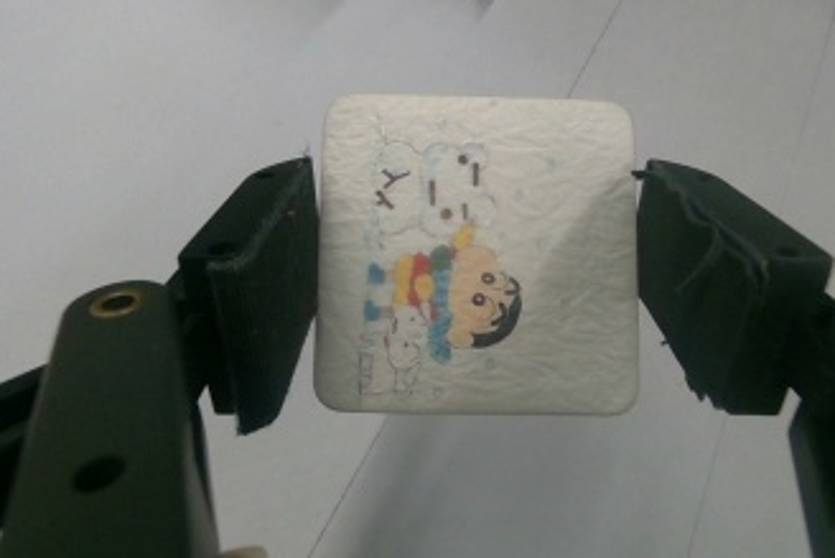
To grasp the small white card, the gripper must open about 2.1 inches.
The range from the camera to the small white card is 3.6 inches.
